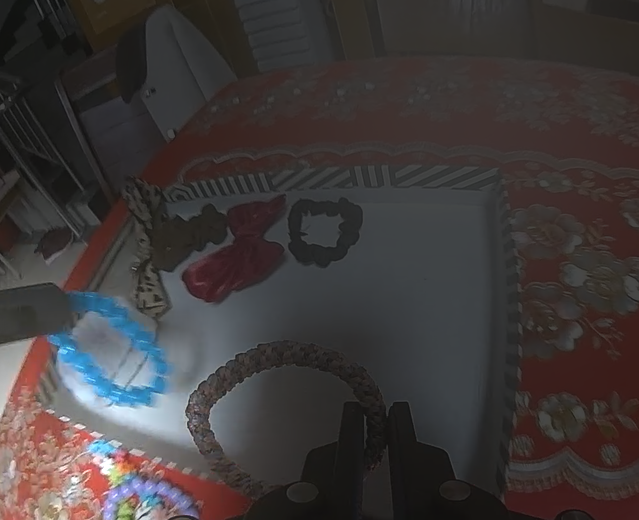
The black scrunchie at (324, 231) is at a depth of 30.0 centimeters.
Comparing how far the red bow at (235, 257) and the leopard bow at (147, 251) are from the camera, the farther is the leopard bow.
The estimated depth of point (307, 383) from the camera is 22.2 centimeters.
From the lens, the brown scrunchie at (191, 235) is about 32.5 centimeters away.
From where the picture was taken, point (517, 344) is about 16.6 centimeters away.
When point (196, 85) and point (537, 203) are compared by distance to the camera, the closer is point (537, 203).
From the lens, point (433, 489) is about 7.4 centimeters away.
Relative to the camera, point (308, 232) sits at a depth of 30.4 centimeters.
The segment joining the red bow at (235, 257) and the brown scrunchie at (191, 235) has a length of 7.0 centimeters.
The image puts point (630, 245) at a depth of 22.2 centimeters.
